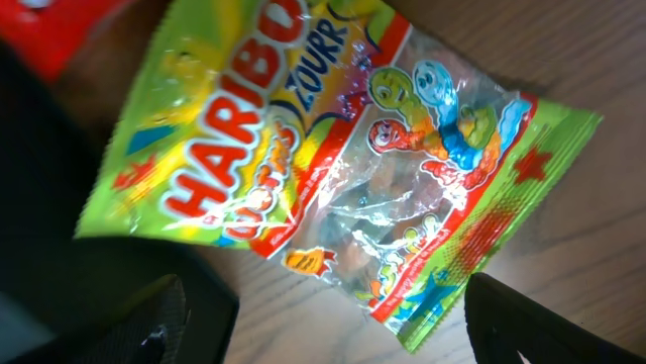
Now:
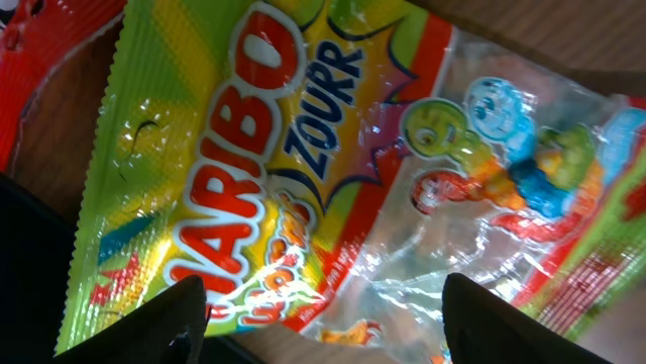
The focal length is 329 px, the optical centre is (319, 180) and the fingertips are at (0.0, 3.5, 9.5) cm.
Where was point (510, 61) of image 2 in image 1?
[446, 54]
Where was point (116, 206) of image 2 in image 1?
[149, 113]
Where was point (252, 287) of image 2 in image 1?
[239, 203]
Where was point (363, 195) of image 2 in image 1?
[336, 128]
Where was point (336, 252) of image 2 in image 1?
[310, 171]
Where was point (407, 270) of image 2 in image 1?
[360, 199]
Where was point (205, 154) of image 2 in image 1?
[222, 87]
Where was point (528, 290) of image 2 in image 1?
[447, 230]
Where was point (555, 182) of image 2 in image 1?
[469, 142]
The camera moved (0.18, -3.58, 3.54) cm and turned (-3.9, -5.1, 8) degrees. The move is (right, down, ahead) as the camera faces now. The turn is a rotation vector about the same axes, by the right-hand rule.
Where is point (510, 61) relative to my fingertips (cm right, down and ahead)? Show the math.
Same point in image 1: (446, 54)
Lens distortion: small
With the camera's turn undone = (446, 54) rotated by (3.9, 5.1, -8) degrees = (463, 2)
Shift in y = 2 − 61 = -59 px
Pixels from centre = 2 − 180 = -178 px
Depth = (focal length × move down − pixels from centre × move ahead) ÷ shift = (329 × (-3.58) − (-178) × 3.54) ÷ (-59) = (-1177.82 − (-630.12)) ÷ (-59) = -547.7 ÷ (-59) = 9.3 cm
Right of the camera = (x − centre x) × depth ÷ focal length = (510 − 319) × 9.3 ÷ 329 = 5.4 cm
Down from the camera = (y − centre y) × depth ÷ focal length = (61 − 180) × 9.3 ÷ 329 = -3.4 cm
From the fingertips = (right, down, depth) − fingertips = (5.4, -3.4, 9.3) − (0.0, 3.5, 9.5) = (5.4, -6.9, -0.2) cm
Between the fingers? no
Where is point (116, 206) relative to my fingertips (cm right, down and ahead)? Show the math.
Same point in image 1: (149, 113)
Lens distortion: small
With the camera's turn undone = (149, 113) rotated by (3.9, 5.1, -8) degrees = (174, 115)
Shift in y = 115 − 206 = -91 px
Pixels from centre = 115 − 180 = -65 px
Depth = (focal length × move down − pixels from centre × move ahead) ÷ shift = (329 × (-3.58) − (-65) × 3.54) ÷ (-91) = (-1177.82 − (-230.1)) ÷ (-91) = -947.72 ÷ (-91) = 10.4 cm
Right of the camera = (x − centre x) × depth ÷ focal length = (116 − 319) × 10.4 ÷ 329 = -6.4 cm
Down from the camera = (y − centre y) × depth ÷ focal length = (206 − 180) × 10.4 ÷ 329 = 0.8 cm
From the fingertips = (right, down, depth) − fingertips = (-6.4, 0.8, 10.4) − (0.0, 3.5, 9.5) = (-6.4, -2.7, 0.9) cm
Between the fingers? no
